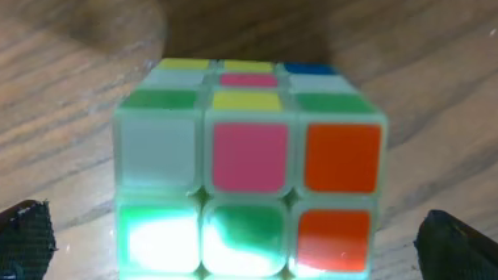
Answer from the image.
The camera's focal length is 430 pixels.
Question: Can you confirm the jaws are lined up with the colour cube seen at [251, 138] to within 3.9 cm?
Answer: Yes.

